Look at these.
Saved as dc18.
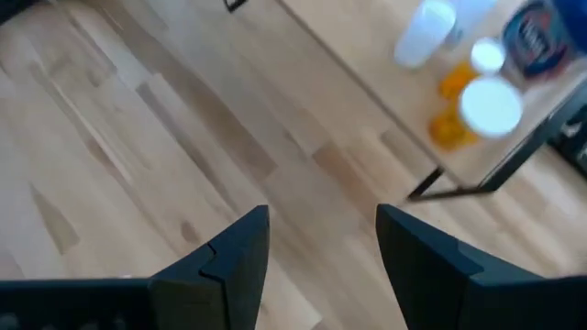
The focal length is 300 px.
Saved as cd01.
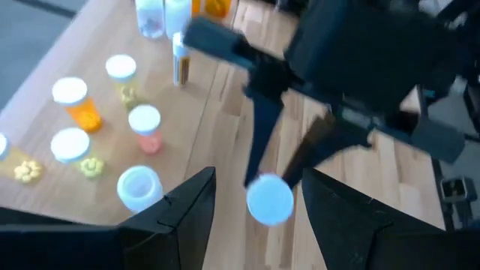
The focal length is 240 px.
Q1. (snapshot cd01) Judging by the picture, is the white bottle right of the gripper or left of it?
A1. Left

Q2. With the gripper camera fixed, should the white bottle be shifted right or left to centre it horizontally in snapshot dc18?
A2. Left

